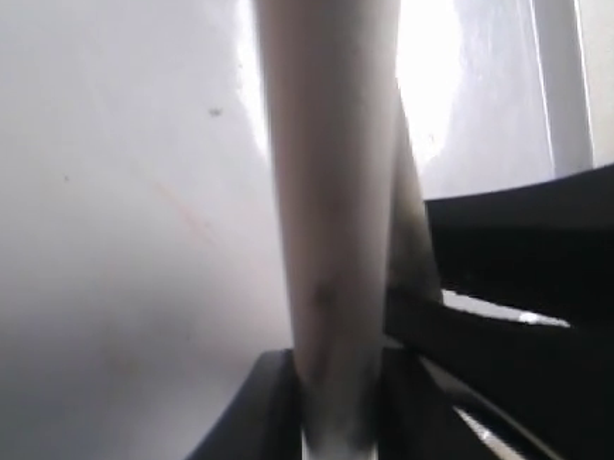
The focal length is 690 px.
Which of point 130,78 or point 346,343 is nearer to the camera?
point 346,343

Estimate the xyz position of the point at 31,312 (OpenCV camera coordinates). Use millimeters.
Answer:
(-48, 14, 123)

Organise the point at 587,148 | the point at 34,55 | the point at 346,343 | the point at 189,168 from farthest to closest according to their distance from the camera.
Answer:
the point at 587,148 > the point at 189,168 > the point at 34,55 > the point at 346,343

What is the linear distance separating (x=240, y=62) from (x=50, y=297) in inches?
2.50

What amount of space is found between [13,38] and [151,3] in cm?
2.9

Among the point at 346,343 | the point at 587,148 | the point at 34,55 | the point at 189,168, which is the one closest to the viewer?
the point at 346,343

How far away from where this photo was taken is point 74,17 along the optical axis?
125 millimetres

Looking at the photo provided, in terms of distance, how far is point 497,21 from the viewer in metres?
0.23

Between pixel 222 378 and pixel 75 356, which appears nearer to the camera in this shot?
pixel 75 356

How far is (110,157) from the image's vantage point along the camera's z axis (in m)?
0.13

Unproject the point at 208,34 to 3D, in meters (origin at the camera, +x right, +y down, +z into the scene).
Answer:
(-0.021, -0.041, 0.146)

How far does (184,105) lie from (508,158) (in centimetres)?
14.0

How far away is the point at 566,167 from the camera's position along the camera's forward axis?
27.2 cm

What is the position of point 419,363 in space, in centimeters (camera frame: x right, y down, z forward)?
(1.8, 2.1, 10.9)

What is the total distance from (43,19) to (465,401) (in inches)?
3.77

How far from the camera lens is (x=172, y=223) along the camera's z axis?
0.14 meters

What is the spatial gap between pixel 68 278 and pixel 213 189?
0.119 ft

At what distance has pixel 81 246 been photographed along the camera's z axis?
129 millimetres

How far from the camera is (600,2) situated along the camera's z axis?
298 millimetres

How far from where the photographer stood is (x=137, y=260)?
138 mm

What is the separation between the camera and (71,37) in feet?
0.41

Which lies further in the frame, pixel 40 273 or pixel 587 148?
pixel 587 148

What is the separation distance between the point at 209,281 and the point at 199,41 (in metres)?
0.05
